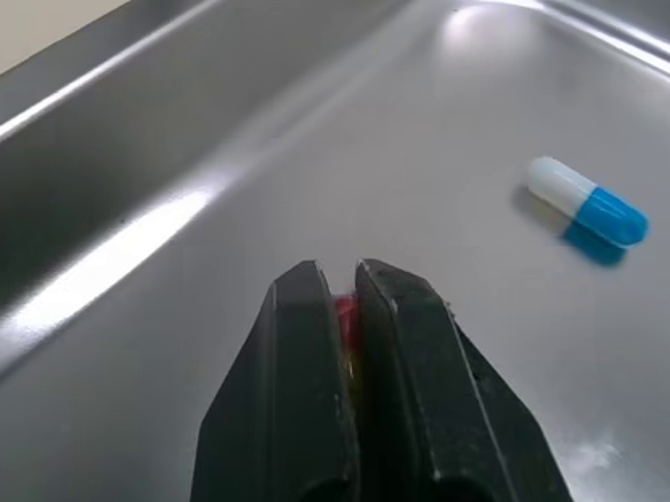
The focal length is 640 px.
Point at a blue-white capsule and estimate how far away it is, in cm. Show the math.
Location: (592, 205)
Endpoints: (529, 169), (643, 237)
Apparent size = sqrt((643 - 529)^2 + (237 - 169)^2) = 133 px
Real size: about 2.3 cm
Depth = focal length * real size / apparent size = 640 * 2.3 / 133 = 11.1 cm
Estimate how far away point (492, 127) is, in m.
0.127
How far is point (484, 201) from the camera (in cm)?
11.6
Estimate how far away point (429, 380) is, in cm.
6.7
